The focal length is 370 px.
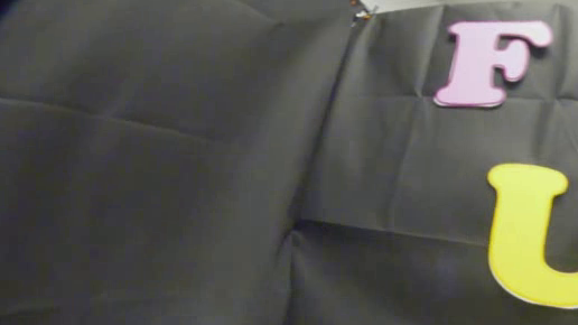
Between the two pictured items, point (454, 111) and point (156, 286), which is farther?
point (454, 111)

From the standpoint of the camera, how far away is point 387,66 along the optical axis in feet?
3.30

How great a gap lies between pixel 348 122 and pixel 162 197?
0.54 m

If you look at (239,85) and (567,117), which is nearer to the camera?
(567,117)

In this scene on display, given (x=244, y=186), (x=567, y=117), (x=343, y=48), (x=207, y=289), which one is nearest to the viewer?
(x=567, y=117)

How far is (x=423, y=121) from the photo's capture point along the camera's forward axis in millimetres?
851

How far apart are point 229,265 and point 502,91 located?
81.6cm

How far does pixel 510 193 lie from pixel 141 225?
0.79m

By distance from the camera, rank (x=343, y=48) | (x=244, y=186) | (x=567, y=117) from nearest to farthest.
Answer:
(x=567, y=117), (x=244, y=186), (x=343, y=48)

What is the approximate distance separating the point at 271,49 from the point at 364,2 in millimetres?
532

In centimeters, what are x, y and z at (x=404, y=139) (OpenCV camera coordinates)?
(28.5, -6.9, 86.5)

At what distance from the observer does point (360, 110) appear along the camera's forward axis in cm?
99.5

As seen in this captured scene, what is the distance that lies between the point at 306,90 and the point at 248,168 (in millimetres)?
314

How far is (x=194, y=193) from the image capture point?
0.81 meters

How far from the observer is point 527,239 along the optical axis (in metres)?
0.58

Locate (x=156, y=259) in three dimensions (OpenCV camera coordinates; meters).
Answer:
(-0.309, 0.209, 0.734)

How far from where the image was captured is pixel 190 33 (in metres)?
0.80

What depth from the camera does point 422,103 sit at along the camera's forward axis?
875 millimetres

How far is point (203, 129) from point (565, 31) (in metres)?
0.94

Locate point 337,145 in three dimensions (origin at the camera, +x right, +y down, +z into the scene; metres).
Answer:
(0.133, -0.053, 0.991)

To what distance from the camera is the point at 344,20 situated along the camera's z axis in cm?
114.8

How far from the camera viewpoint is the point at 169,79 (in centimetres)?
77.7

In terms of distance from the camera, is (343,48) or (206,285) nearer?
(206,285)
